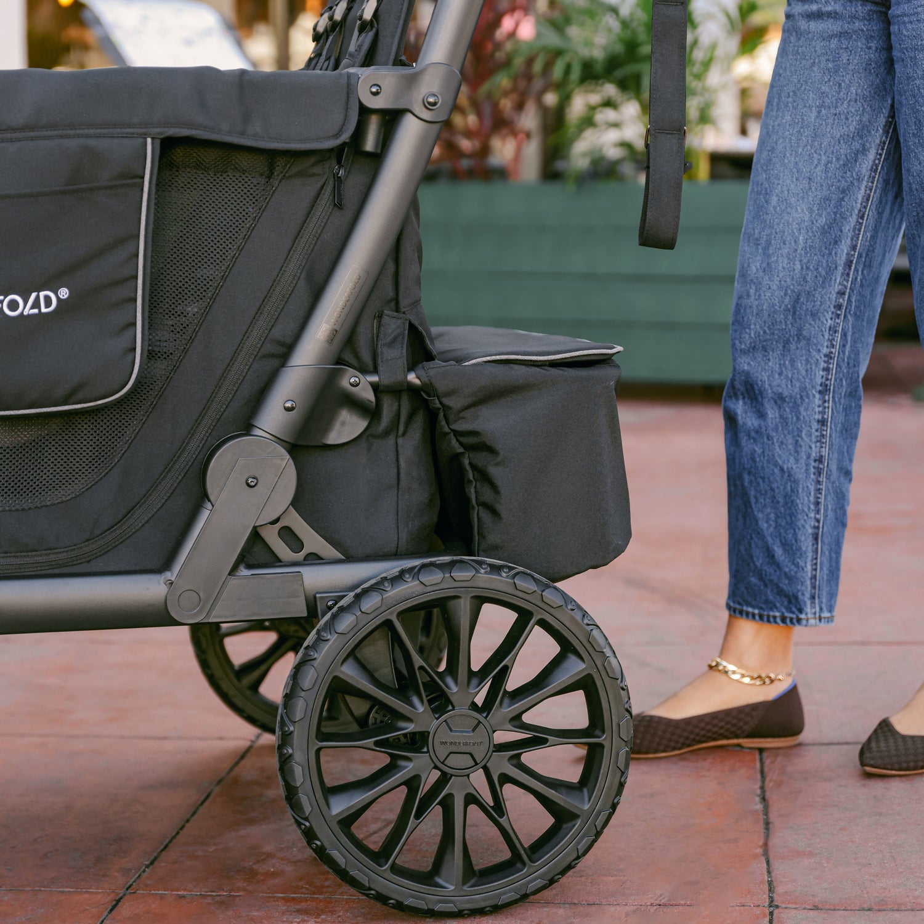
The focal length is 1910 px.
length the denim cuff please
Answer in m. Leave out the unit.
0.13
Determine the length of the plastic frame joint near (x=411, y=90). Answer in m. Leave out the unit.
0.10
What is the Euclidean distance between the black flat shoe near (x=722, y=728) and the black storage bag near (x=528, y=447) (m)? Leave out the unit.
0.63
